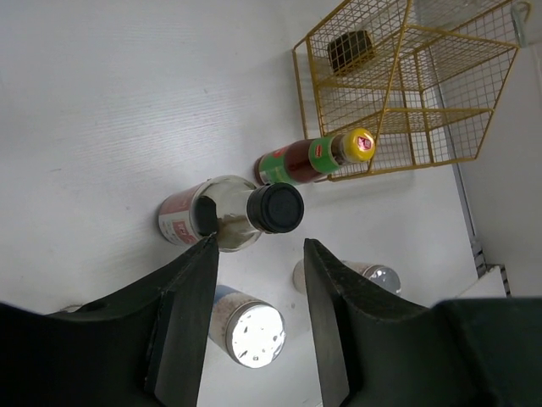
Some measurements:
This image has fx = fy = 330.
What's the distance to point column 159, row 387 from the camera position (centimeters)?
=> 8 cm
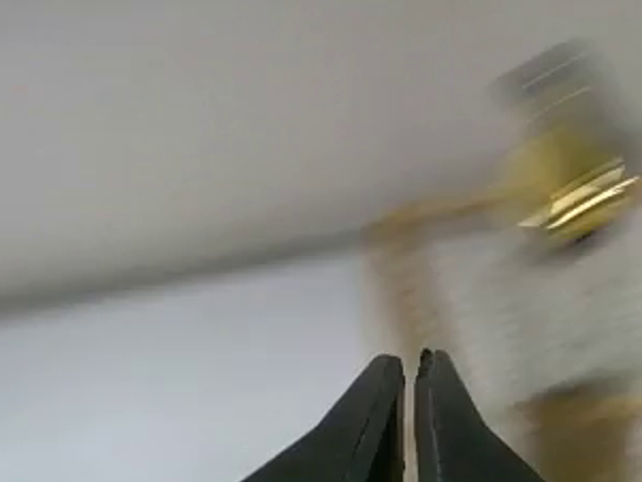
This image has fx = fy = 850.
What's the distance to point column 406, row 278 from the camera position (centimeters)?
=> 58 cm
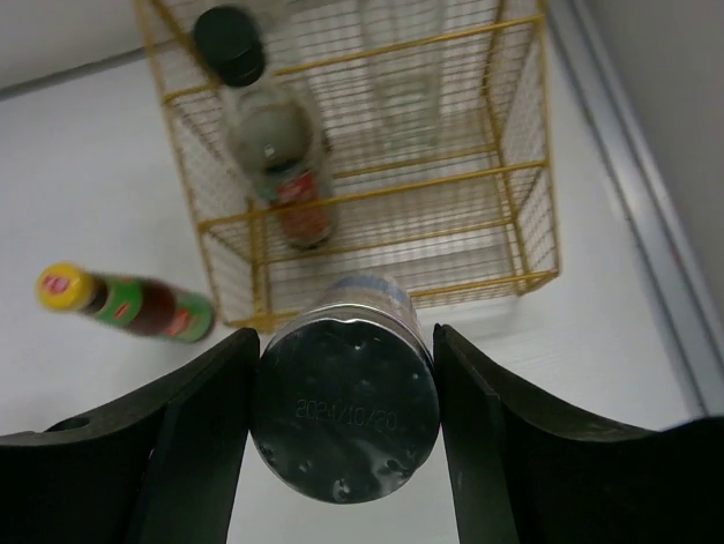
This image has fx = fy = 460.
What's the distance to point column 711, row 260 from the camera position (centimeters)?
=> 43 cm
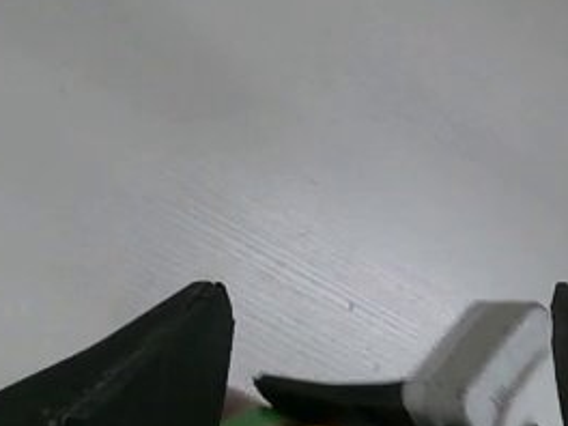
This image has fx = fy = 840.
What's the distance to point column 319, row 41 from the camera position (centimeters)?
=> 55 cm
